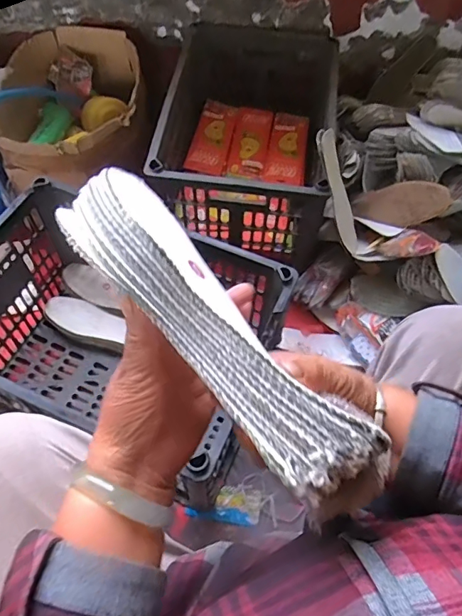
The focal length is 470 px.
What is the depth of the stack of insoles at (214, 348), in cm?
27.2
